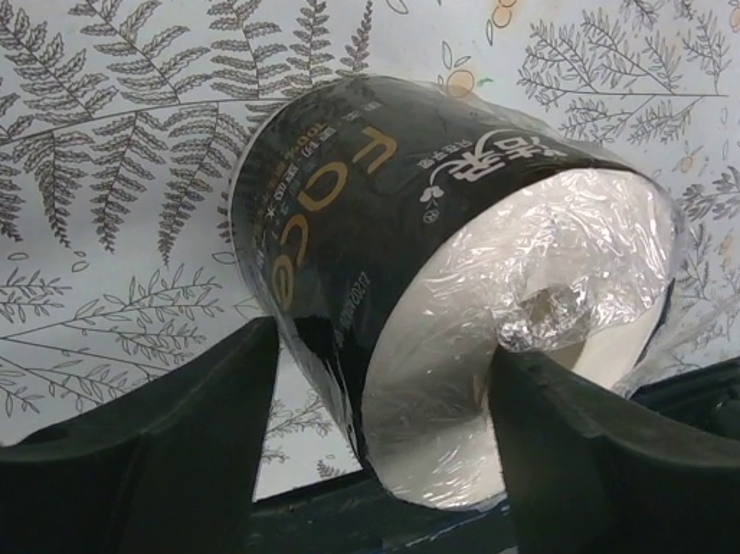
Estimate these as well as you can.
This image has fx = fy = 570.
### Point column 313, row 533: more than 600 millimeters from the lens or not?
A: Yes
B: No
B

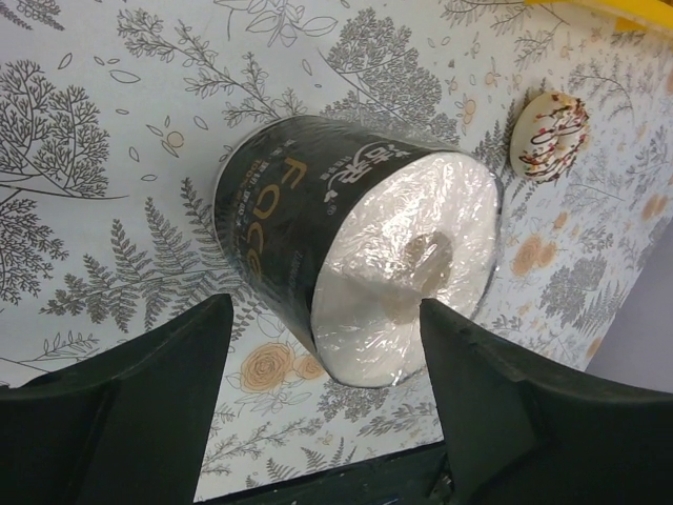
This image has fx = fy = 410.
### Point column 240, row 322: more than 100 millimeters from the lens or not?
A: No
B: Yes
B

